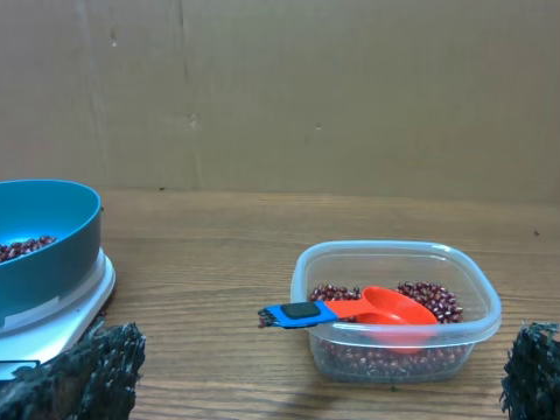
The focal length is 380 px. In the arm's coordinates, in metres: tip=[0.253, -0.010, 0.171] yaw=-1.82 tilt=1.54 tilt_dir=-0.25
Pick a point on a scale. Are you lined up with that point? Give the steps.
Scale: at (41, 331)
Where the gripper would land if it went straight down: below the picture
Gap right in the picture ≈ -0.224 m
Gap up in the picture ≈ 0.155 m
Picture right, in the arm's axes = (cos(yaw), sin(yaw)) = (cos(-1.82), sin(-1.82)) = (-0.247, -0.969)
Picture up, in the arm's axes = (-sin(yaw), cos(yaw)) = (0.969, -0.247)
Move = gap right * picture right + gap up * picture up = -0.224 * (-0.247, -0.969) + 0.155 * (0.969, -0.247) = (0.206, 0.179) m
New position = tip + move = (0.253, -0.010) + (0.206, 0.179) = (0.459, 0.169) m
Distance to move = sqrt(0.206^2 + 0.179^2) = 0.273 m
Lined up (within 0.02 m)? 0.273 >= 0.02, so no
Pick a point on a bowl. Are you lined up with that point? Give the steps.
Bowl: at (12, 210)
Where the gripper would land if it went straight down: below the picture
Gap right in the picture ≈ -0.309 m
Gap up in the picture ≈ 0.259 m
Picture right, in the arm's axes = (cos(yaw), sin(yaw)) = (cos(-1.82), sin(-1.82)) = (-0.247, -0.969)
Picture up, in the arm's axes = (-sin(yaw), cos(yaw)) = (0.969, -0.247)
Move = gap right * picture right + gap up * picture up = -0.309 * (-0.247, -0.969) + 0.259 * (0.969, -0.247) = (0.327, 0.235) m
New position = tip + move = (0.253, -0.010) + (0.327, 0.235) = (0.580, 0.225) m
Distance to move = sqrt(0.327^2 + 0.235^2) = 0.403 m
Lined up (within 0.02 m)? 0.403 >= 0.02, so no
